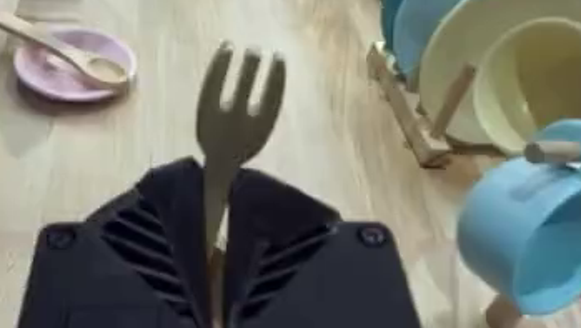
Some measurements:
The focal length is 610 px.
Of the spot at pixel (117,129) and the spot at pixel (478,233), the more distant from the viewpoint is the spot at pixel (117,129).
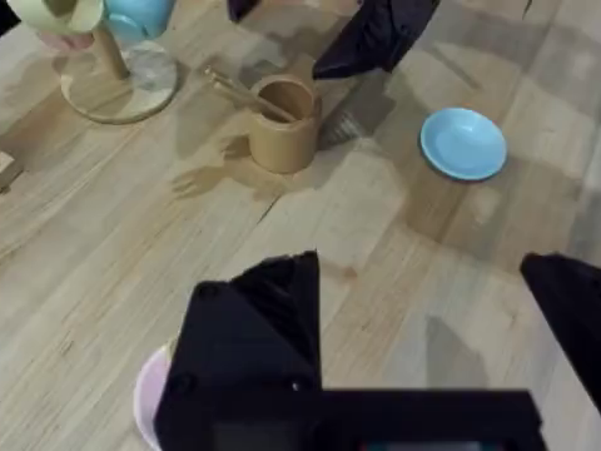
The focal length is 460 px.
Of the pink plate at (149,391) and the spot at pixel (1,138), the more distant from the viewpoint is the spot at pixel (1,138).
